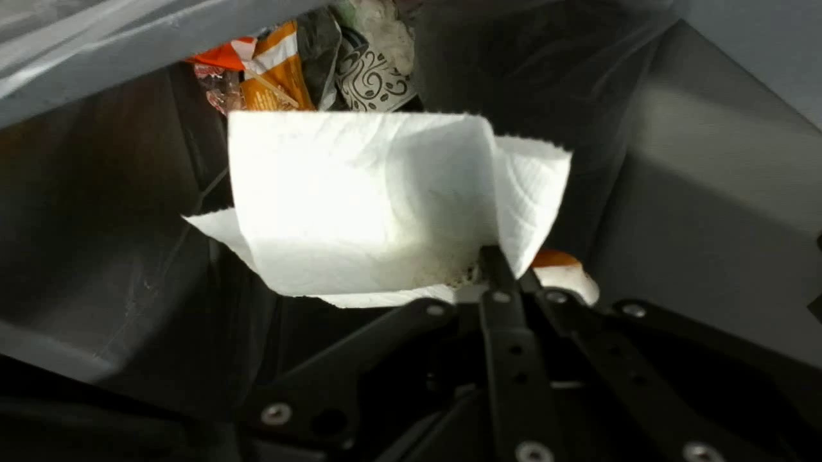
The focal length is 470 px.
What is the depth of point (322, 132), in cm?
16.0
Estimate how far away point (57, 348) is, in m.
0.27
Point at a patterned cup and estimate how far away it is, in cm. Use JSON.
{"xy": [376, 81], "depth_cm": 44.0}
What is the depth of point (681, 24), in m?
0.24
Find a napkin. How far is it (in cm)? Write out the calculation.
Position in the image: (359, 198)
Opposite edges: (234, 208), (558, 212)
Apparent size = √((558 − 234)² + (212 − 208)²) = 324 px
True size ≈ 11.6 cm
Distance = focal length × true size / apparent size = 470 × 11.6 / 324 = 16.8 cm
